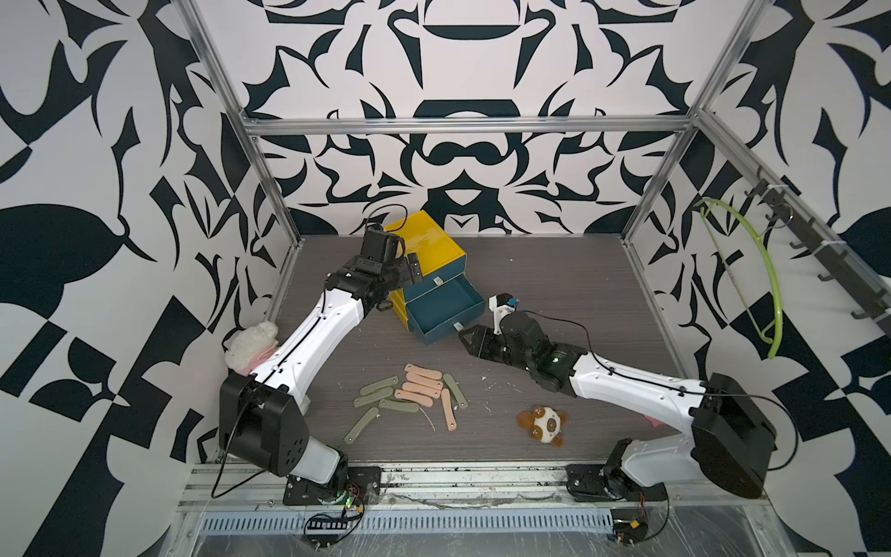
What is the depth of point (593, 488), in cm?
74.8
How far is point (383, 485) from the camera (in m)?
0.763
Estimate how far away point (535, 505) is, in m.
0.738
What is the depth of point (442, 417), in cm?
84.8
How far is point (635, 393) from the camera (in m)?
0.505
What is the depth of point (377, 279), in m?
0.627
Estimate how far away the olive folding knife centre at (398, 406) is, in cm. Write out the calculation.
Opposite edges: (378, 402), (418, 409)
Actual size ≈ 10.0 cm
Apparent size = sqrt((418 - 378)^2 + (409 - 402)^2) = 41 px
Focal length ≈ 350 px
Distance from the camera = focal length * actual size / apparent size = 350 * 10.0 / 41 = 85.4 cm
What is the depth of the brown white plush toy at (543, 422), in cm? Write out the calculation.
Opposite edges: (537, 438), (549, 406)
Actual size ≈ 7.5 cm
Apparent size = sqrt((549 - 537)^2 + (438 - 406)^2) = 34 px
Distance from the camera = focal length * actual size / apparent size = 350 * 7.5 / 34 = 77.2 cm
